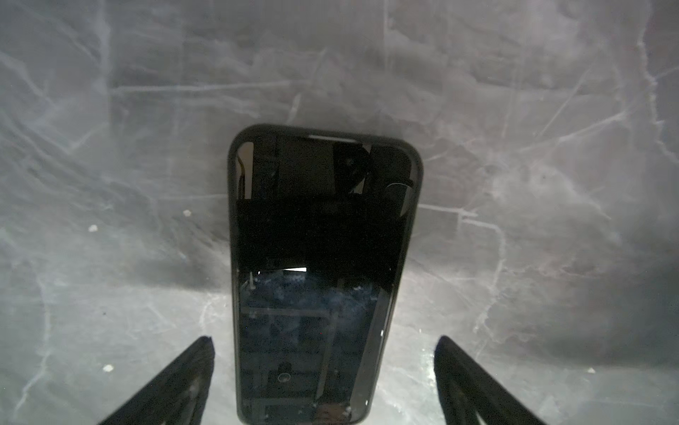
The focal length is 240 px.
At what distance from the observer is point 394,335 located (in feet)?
0.430

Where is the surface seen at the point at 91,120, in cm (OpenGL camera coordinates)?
(-8.7, 3.3, -8.7)

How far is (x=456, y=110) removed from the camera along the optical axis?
97 mm

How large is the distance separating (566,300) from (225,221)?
7.37 inches

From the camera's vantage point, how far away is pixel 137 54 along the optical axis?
8.2 cm

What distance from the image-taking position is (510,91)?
97 mm

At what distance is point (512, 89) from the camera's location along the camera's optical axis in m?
0.096

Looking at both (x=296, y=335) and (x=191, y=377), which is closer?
(x=191, y=377)

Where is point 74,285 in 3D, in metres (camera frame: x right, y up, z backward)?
(-0.114, -0.030, -0.106)

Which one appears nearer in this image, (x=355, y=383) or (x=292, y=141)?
(x=292, y=141)

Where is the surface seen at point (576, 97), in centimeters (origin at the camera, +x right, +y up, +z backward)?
(10.5, 4.6, -9.9)

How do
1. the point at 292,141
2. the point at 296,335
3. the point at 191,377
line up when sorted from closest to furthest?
the point at 191,377 < the point at 292,141 < the point at 296,335

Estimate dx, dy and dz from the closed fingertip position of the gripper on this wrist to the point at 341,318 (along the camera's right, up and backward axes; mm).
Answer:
(8, 2, -26)

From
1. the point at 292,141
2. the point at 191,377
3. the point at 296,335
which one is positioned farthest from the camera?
the point at 296,335

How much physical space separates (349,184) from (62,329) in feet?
0.495

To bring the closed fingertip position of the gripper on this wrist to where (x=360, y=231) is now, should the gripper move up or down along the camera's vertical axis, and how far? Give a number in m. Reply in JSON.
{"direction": "up", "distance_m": 0.044}

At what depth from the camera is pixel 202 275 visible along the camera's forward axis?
0.110m

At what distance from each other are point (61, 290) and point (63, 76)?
0.283 ft

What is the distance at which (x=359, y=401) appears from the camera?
13.9 cm

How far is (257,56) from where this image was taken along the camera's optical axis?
0.086m

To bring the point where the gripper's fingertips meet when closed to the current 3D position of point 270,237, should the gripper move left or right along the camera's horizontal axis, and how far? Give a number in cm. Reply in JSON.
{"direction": "left", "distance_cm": 2.4}

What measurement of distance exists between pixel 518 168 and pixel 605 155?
0.041 metres

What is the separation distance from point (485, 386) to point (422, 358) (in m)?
0.078

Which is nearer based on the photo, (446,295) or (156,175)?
(156,175)

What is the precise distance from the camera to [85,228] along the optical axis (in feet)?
0.325

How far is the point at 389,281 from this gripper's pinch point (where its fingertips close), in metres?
0.044

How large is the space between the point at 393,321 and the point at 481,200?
0.072 meters
